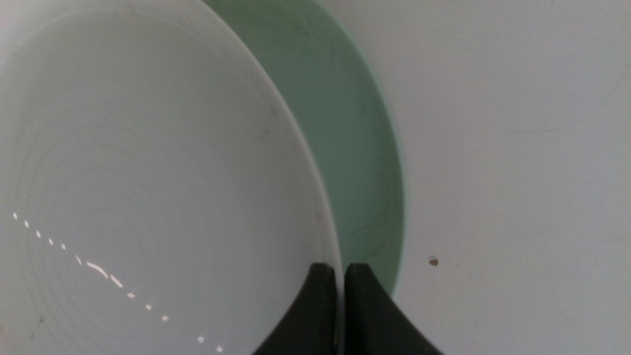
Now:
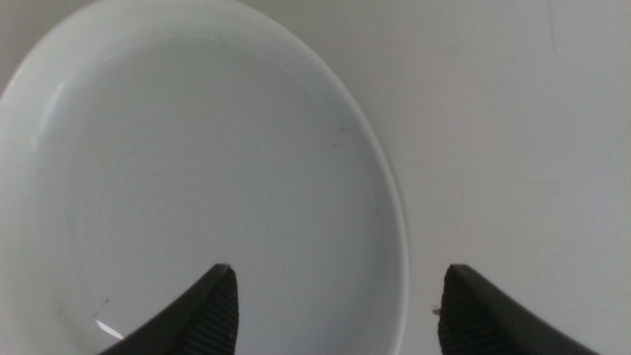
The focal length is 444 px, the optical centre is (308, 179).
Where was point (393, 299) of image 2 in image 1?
[390, 247]
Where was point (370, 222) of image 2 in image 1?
[367, 174]
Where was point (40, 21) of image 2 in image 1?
out of view
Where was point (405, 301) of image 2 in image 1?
[401, 248]
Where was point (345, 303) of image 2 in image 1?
[345, 251]
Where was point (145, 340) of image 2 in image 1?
on the gripper
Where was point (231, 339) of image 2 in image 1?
on the gripper
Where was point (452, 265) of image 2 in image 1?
on the gripper
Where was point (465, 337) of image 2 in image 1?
on the gripper
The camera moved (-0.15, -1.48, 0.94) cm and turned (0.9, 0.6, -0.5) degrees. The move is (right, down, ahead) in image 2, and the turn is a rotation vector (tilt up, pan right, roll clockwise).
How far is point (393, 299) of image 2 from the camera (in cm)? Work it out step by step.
In image 1: (390, 247)
Lens distortion: small
With the camera's turn undone = (390, 247) rotated by (-0.9, -0.6, 0.5) degrees = (385, 255)
Parallax in y = 255 − 299 = -44 px
Pixels from centre = 255 − 179 = 76 px
Depth = (focal length × move down − pixels from centre × move ahead) ÷ parallax = (444 × (-1.48) − 76 × 0.94) ÷ (-44) = (-657.12 − 71.44) ÷ (-44) = -728.56 ÷ (-44) = 16.6 cm
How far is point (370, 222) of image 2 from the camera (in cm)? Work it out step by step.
In image 1: (367, 174)
Lens distortion: small
With the camera's turn undone = (367, 174) rotated by (-0.9, -0.6, 0.5) degrees = (362, 181)
Parallax in y = 181 − 222 = -41 px
Pixels from centre = 181 − 179 = 2 px
Depth = (focal length × move down − pixels from centre × move ahead) ÷ parallax = (444 × (-1.48) − 2 × 0.94) ÷ (-41) = (-657.12 − 1.88) ÷ (-41) = -659 ÷ (-41) = 16.1 cm
